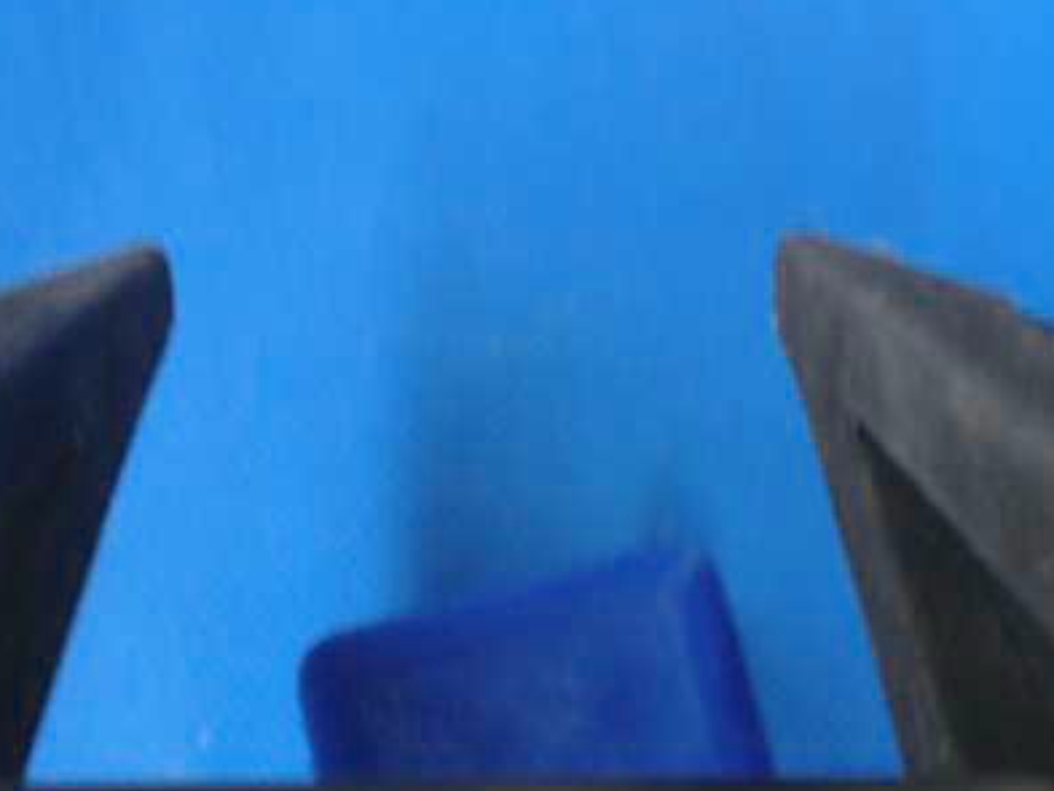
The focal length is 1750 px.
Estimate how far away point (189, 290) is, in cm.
21.7
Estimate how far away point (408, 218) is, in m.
0.218
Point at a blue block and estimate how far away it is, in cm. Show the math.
Pixel: (527, 693)
Edges: (300, 673), (743, 662)
Apparent size = sqrt((743 - 300)**2 + (673 - 662)**2) = 443 px
Real size ~ 4.0 cm
Depth = focal length * real size / apparent size = 1750 * 4.0 / 443 = 15.8 cm
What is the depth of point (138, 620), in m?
0.205
